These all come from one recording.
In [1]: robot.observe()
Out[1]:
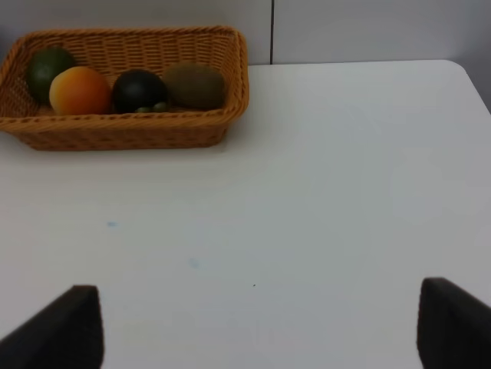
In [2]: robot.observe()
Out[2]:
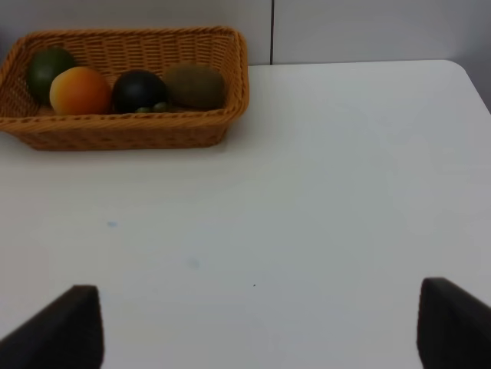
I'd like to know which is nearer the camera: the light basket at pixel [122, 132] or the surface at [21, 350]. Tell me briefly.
The nearer one is the surface at [21, 350].
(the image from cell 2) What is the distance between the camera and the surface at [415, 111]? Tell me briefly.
Around 0.593 m.
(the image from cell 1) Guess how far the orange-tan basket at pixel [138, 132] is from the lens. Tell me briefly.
Depth: 0.513 m.
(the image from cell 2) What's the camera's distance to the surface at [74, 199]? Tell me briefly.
I'd say 0.504 m.
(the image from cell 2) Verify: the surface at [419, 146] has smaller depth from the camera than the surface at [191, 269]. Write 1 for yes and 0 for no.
0
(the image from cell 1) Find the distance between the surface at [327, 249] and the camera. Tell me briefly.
That's 0.449 m.
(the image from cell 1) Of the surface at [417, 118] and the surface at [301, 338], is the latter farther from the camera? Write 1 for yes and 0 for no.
0
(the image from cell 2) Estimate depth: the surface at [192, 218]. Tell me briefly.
It's about 0.481 m away.
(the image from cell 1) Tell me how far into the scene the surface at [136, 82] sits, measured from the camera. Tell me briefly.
0.522 m or so.
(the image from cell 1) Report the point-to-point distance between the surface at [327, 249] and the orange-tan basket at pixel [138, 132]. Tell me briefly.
Best guess: 0.241 m.
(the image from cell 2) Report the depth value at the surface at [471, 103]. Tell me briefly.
The camera is 0.601 m from the surface at [471, 103].
